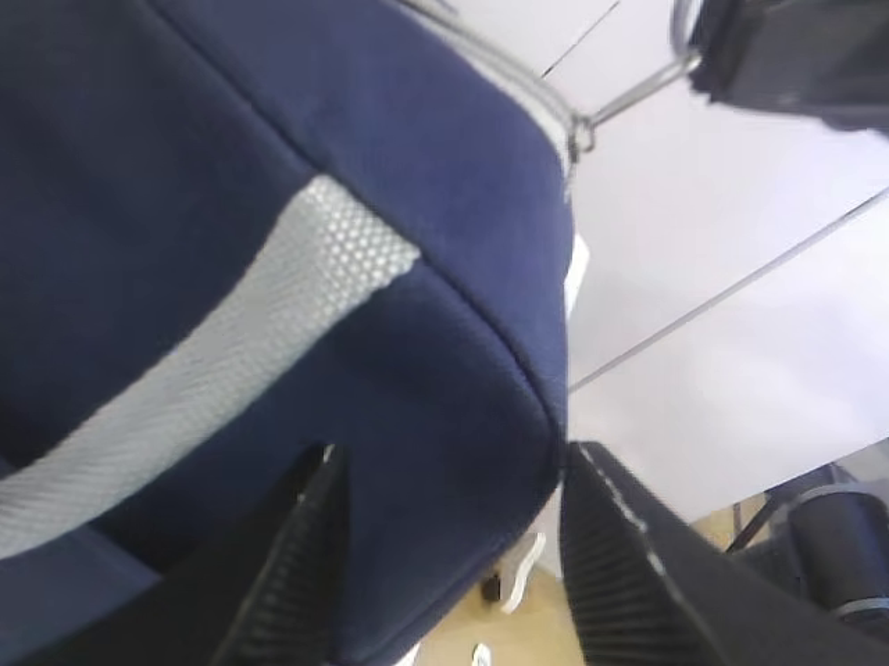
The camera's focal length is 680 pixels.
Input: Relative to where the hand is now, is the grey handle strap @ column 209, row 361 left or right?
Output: left
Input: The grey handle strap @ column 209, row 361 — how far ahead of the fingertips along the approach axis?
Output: 8 millimetres
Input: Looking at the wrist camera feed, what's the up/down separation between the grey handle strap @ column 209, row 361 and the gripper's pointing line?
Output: 21 millimetres up
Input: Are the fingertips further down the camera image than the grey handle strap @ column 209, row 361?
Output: yes
